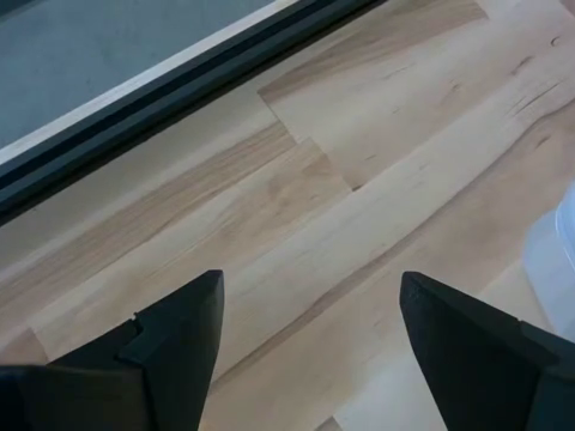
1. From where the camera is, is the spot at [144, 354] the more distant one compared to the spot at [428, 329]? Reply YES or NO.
NO
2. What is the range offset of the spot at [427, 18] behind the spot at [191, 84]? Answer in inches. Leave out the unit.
2.8
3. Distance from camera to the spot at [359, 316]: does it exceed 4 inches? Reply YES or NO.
YES
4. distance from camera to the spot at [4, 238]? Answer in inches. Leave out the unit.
9.9
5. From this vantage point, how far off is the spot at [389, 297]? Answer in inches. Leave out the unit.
10.1
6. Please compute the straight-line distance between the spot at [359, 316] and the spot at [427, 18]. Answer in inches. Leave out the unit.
10.8
